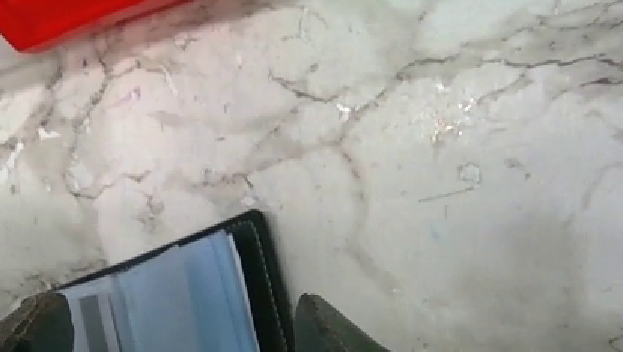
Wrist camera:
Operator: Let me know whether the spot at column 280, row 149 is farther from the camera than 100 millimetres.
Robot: Yes
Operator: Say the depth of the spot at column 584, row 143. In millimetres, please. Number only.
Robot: 190
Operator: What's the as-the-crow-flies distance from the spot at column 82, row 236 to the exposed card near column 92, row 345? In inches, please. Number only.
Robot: 2.1
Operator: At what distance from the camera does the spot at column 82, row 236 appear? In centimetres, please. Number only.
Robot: 29.8
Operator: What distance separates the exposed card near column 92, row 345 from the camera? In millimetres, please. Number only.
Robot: 275
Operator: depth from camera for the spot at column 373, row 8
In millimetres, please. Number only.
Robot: 223
